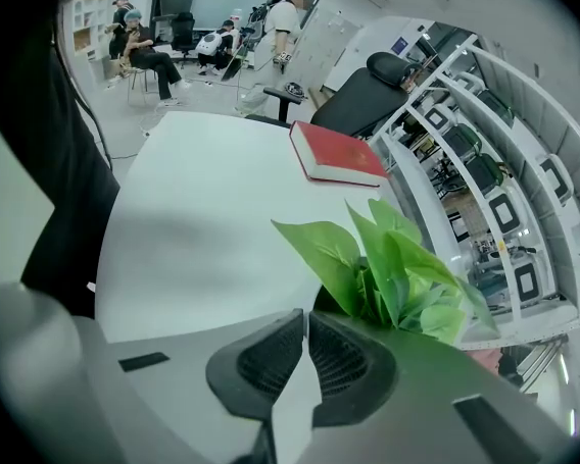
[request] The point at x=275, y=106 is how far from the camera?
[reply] Maybe 2002 millimetres.
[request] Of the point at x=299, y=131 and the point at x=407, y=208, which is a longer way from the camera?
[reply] The point at x=407, y=208.
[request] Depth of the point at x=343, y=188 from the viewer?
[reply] Maybe 374 millimetres.
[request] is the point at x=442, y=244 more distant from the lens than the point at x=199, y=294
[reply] yes
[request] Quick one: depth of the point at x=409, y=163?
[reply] Its depth is about 1209 millimetres.
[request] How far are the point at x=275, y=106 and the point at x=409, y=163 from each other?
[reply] Roughly 2066 millimetres.
